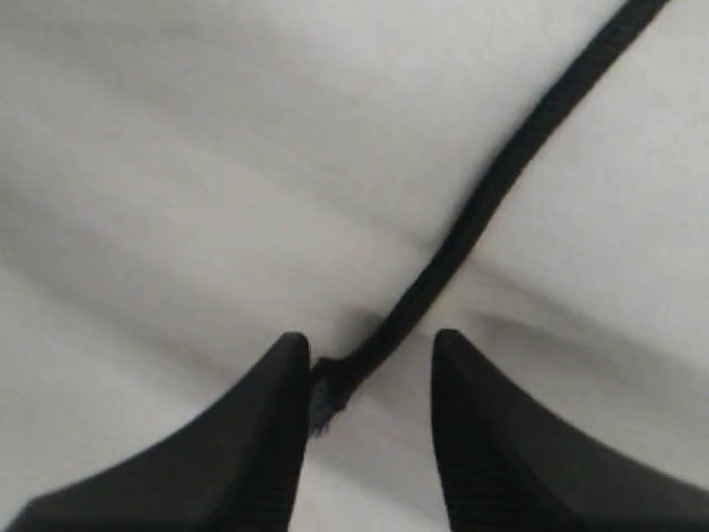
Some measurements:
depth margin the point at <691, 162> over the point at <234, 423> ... 4.9 cm
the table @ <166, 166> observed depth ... 15.8 cm
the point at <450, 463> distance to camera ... 10.3 cm
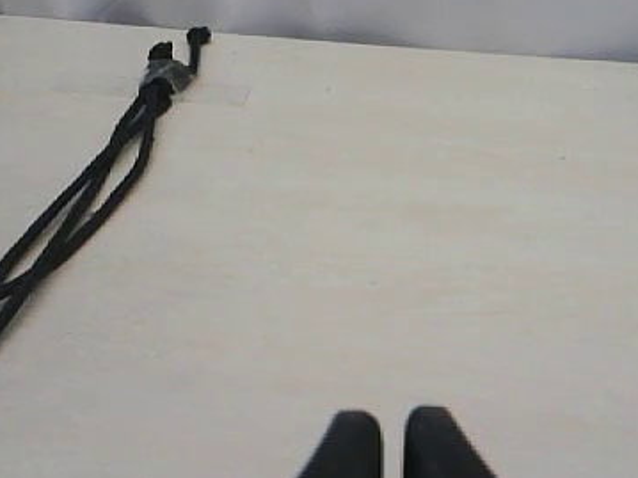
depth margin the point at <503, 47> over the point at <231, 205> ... 18.7 cm
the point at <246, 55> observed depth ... 68.8 cm
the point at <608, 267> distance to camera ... 45.8 cm
